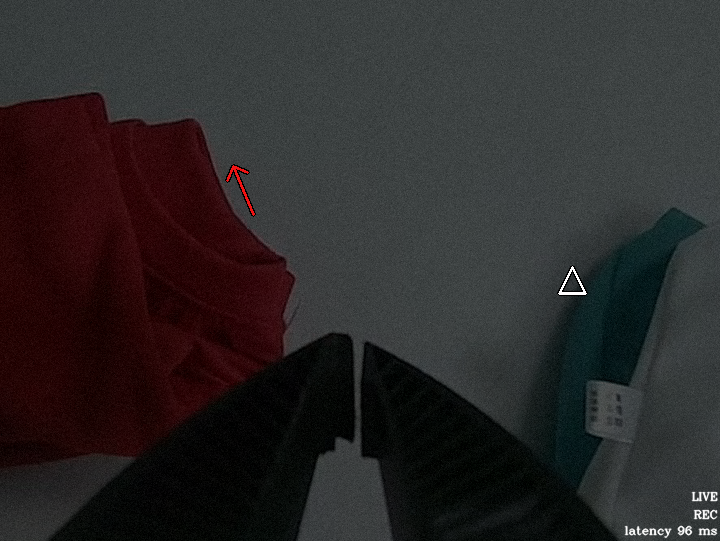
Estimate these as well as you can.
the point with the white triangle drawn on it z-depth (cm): 25
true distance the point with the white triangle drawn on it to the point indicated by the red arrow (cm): 12
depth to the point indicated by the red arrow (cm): 24
